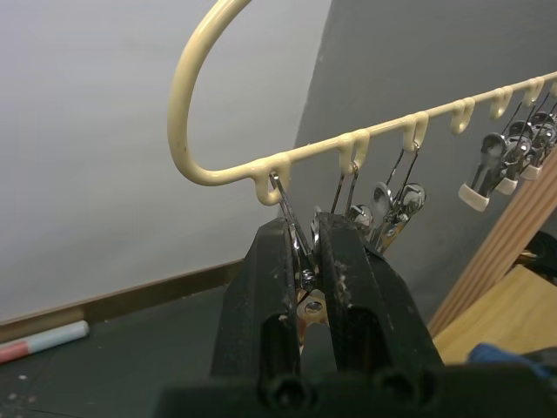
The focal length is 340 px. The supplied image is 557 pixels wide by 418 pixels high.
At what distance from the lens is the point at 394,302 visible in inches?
2.67

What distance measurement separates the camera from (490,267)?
49.4 centimetres

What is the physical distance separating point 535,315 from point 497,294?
1.93 inches

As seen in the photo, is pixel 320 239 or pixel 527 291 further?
pixel 527 291

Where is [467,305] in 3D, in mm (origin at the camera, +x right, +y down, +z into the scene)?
(285, 149, 523)

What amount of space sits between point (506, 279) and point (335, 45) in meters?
0.65

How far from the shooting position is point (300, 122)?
1010 millimetres

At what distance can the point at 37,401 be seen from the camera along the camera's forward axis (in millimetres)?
770

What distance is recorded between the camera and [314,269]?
3.73 inches

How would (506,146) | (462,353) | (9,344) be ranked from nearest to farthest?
(506,146) → (462,353) → (9,344)

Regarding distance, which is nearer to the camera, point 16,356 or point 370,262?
point 370,262

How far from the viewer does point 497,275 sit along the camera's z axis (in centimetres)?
49.6

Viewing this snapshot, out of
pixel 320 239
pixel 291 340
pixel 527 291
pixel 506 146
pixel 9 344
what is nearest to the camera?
pixel 291 340

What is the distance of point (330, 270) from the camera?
7.4cm

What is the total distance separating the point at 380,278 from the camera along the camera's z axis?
74 millimetres

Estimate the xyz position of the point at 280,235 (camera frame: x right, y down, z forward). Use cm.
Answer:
(0.0, 0.7, 8.7)

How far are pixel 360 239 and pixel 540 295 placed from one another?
0.56 meters

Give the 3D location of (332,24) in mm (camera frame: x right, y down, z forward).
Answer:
(126, -457, 849)

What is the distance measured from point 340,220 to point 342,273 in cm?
2.4

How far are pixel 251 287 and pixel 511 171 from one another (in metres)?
0.19

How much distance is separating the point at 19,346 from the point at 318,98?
3.206 ft

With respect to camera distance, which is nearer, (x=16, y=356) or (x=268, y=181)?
(x=268, y=181)

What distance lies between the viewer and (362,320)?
0.212 feet
